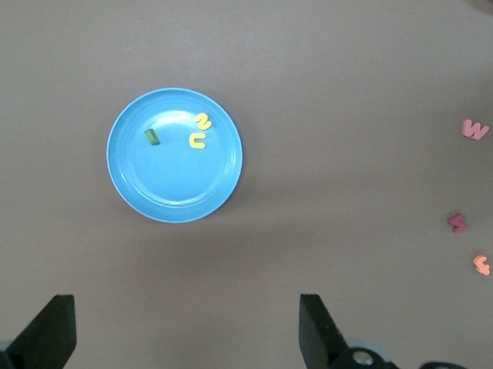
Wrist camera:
Prompt: depth of the blue plate at pixel column 175, row 181
Tell me briefly.
Response: 573 mm from the camera.

Prompt: How far to the left or right of where the gripper is pointing is the blue plate at pixel column 175, row 181? Tell me briefly.
Response: Estimate: 46 mm left.

